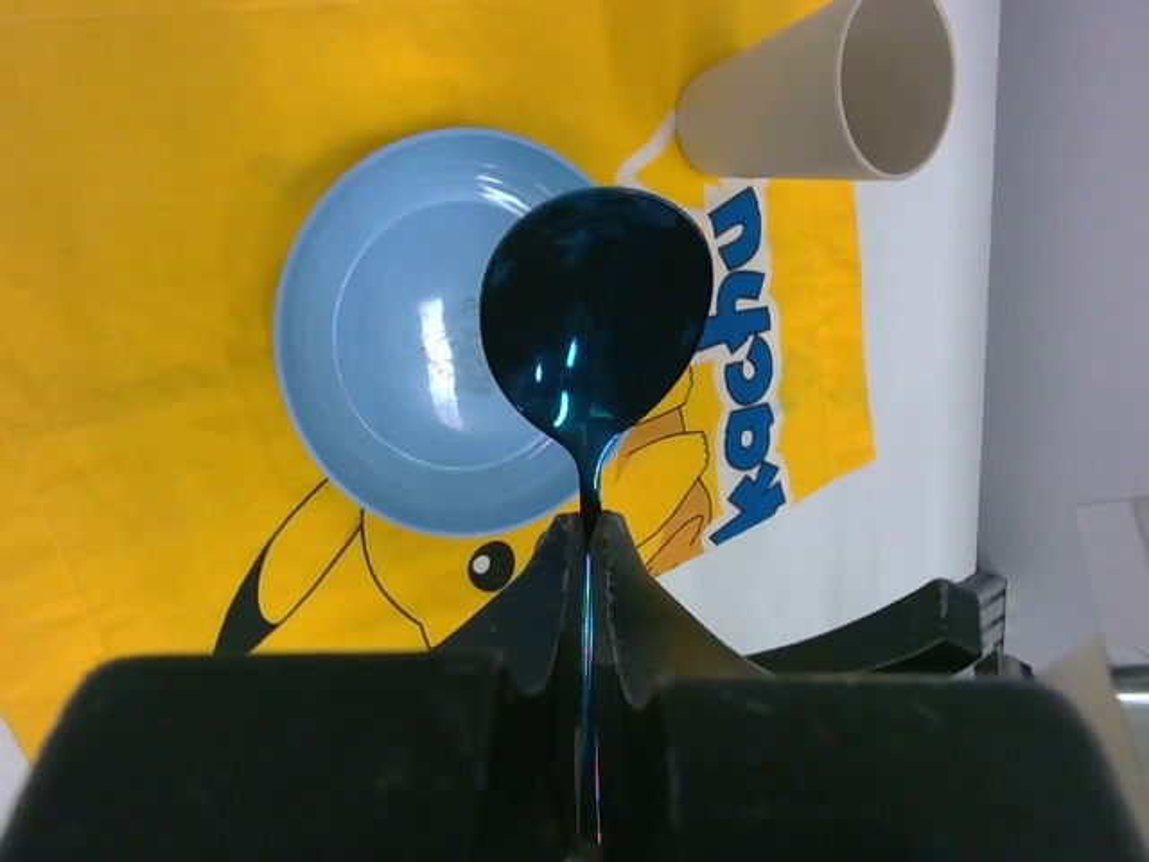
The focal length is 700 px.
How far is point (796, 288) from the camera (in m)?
0.49
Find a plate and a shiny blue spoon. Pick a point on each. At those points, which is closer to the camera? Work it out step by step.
Plate: pixel (401, 412), depth ≈ 35.3 cm
Shiny blue spoon: pixel (600, 279), depth ≈ 12.9 cm
Comparison: 12.9 < 35.3
Closer: shiny blue spoon
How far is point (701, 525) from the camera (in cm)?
48.2
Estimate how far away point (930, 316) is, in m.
0.57
